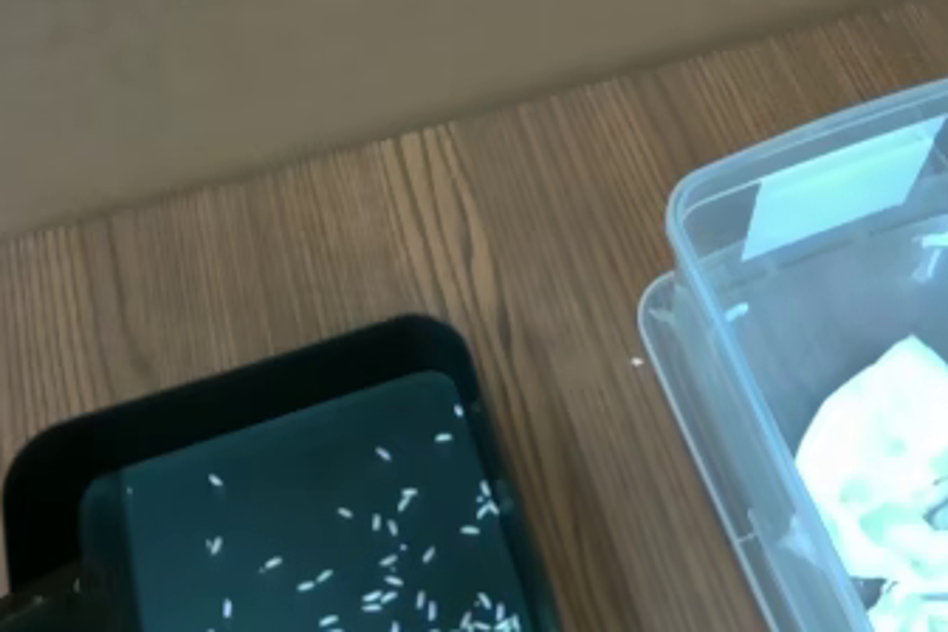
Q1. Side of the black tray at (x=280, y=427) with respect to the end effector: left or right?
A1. left

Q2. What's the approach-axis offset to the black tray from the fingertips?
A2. 10.4 inches

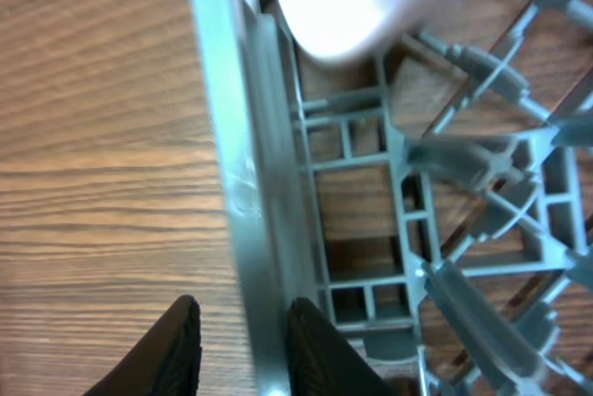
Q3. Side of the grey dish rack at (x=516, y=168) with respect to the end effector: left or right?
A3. right

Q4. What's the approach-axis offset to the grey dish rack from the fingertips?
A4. 2.8 inches

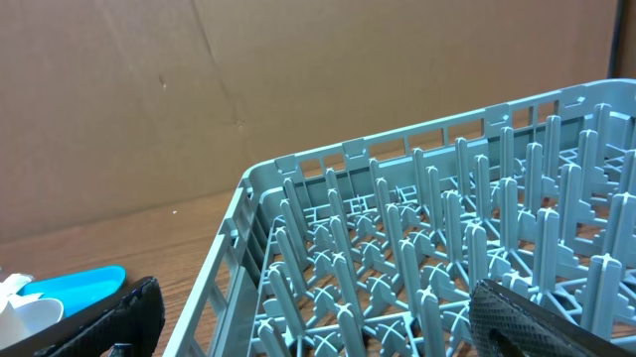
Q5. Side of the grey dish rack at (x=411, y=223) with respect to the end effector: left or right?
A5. right

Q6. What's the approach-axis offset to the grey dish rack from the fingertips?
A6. 10.5 inches

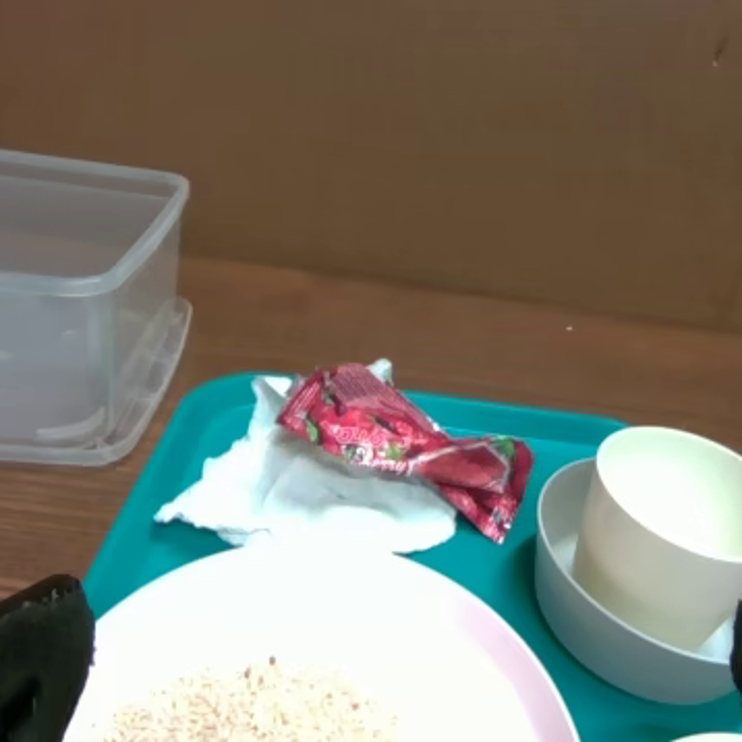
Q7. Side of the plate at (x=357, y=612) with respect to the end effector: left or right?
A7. left

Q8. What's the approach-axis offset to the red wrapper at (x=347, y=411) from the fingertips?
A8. 8.6 inches

